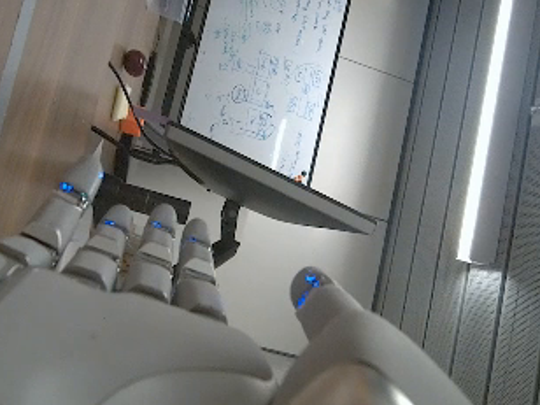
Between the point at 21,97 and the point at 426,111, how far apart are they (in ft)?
8.324

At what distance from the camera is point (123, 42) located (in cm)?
76.8

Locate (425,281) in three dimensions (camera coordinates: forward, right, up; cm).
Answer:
(218.5, 79.8, -38.4)

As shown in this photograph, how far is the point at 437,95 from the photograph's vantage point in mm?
2442

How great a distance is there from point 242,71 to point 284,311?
130.3cm

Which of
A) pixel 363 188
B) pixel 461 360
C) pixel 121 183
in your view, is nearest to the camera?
pixel 121 183

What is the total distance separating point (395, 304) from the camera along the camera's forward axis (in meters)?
2.351

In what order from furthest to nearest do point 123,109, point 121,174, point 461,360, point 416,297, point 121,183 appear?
point 416,297
point 461,360
point 121,174
point 123,109
point 121,183

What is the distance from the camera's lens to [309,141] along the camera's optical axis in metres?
2.208

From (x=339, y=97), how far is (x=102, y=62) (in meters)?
2.184

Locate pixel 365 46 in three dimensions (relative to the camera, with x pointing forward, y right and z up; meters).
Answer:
(2.565, 0.585, 0.918)

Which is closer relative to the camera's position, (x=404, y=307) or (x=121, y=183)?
(x=121, y=183)

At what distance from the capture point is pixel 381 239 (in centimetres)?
256.6

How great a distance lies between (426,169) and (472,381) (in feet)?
3.466

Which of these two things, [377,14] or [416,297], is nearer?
[416,297]

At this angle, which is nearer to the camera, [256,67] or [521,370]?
[521,370]

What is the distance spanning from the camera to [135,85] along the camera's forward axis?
109.0cm

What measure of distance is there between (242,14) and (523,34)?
1.320 metres

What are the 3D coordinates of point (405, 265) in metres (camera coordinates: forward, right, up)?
(2.352, 0.755, -0.333)

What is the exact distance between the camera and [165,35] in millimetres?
1958

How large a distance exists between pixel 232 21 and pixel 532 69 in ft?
4.624

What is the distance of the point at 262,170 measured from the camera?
61.5cm

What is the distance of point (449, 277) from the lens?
80.85 inches
